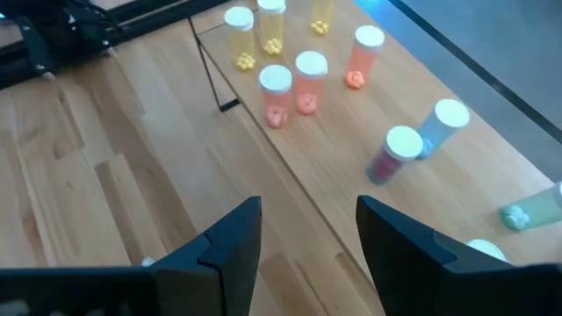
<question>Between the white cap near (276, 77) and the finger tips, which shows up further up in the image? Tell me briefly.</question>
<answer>The white cap near (276, 77) is further up in the image.</answer>
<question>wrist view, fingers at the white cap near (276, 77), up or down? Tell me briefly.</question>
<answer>Up, in the image.</answer>
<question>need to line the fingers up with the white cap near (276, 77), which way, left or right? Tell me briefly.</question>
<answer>Left, I think.</answer>
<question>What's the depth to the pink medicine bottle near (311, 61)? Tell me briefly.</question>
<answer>Depth: 23.9 cm.</answer>
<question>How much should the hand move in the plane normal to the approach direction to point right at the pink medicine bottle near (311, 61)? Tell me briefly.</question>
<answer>Shift 1.0 cm to the right and 4.7 cm up.</answer>
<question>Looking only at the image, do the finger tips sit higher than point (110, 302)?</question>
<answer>Yes.</answer>
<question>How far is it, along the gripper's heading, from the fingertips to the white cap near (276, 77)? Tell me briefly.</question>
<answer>14.1 cm forward.</answer>
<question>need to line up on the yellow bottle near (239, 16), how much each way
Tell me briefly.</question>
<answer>Correction is 5.5 cm to the left and 8.6 cm up.</answer>
